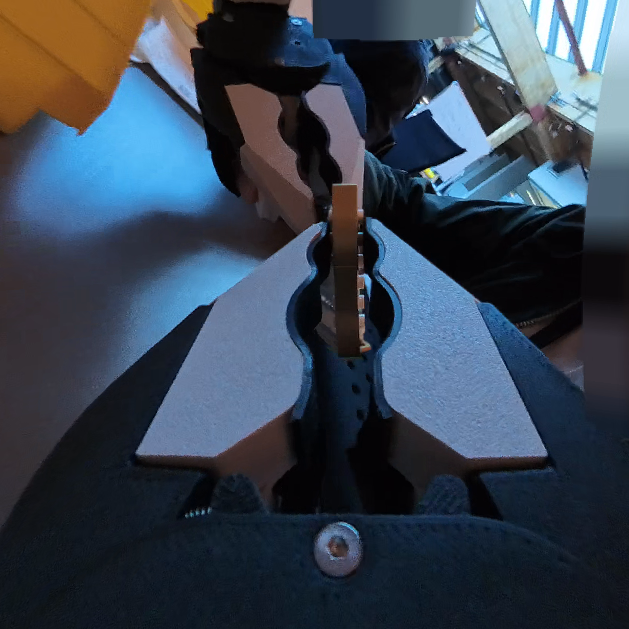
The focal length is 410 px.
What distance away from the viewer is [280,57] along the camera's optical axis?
214 millimetres

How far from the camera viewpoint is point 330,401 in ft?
0.915

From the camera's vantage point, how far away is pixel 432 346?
0.083 meters

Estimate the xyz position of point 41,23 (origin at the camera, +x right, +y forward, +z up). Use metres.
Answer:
(-0.105, 0.157, 0.114)

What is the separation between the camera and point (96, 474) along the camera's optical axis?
6.9cm

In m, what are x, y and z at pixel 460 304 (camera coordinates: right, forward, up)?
(0.035, 0.092, 0.003)

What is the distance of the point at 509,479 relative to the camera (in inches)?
2.46

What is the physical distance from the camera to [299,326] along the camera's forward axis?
9.7cm

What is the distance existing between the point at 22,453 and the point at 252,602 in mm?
123

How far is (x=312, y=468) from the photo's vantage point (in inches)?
9.74

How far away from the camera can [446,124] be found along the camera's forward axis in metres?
3.790

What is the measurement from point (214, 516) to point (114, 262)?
0.597ft

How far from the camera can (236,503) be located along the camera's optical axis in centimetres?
6.3

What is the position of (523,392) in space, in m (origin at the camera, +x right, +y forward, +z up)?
(0.038, 0.073, -0.013)
